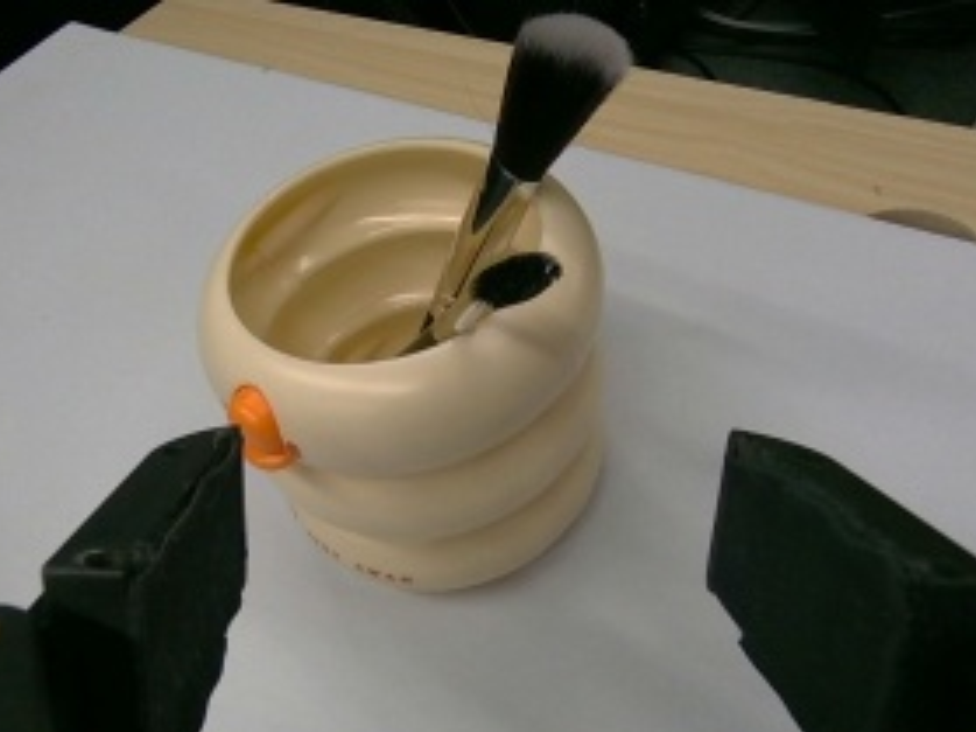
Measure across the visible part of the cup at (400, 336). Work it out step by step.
True size ≈ 12.3 cm
Edges: (400, 141), (400, 586)
Apparent size = 586 - 141 = 445 px
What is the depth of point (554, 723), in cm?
20.1
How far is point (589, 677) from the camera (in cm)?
20.5
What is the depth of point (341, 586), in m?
0.237
